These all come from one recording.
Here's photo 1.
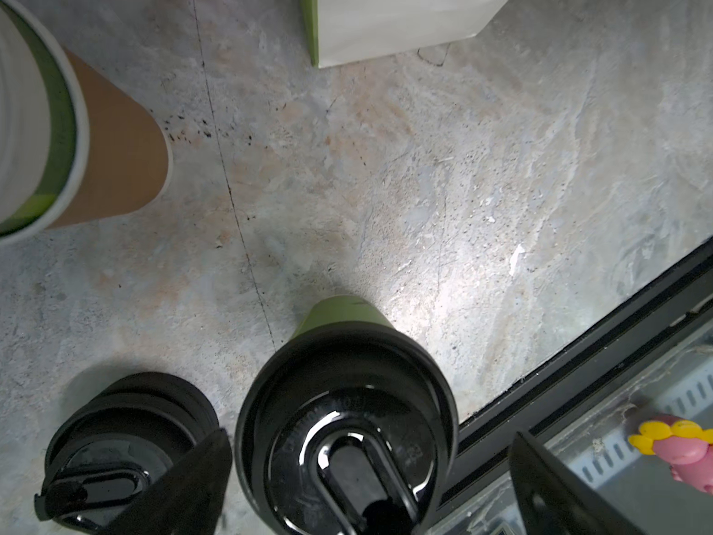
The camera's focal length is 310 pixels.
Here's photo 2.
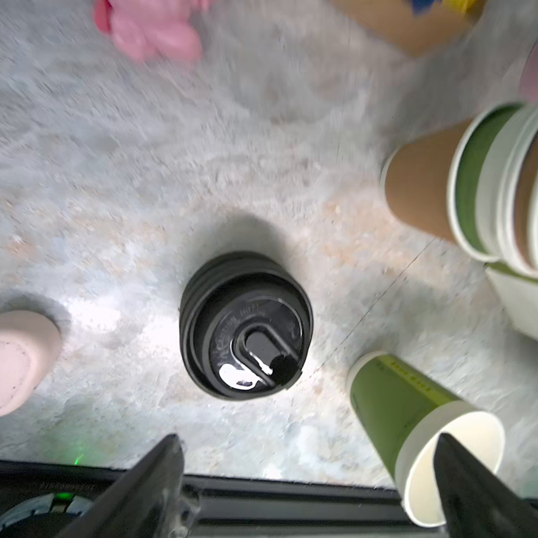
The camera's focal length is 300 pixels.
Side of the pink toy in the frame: left.
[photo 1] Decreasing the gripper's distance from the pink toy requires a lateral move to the right.
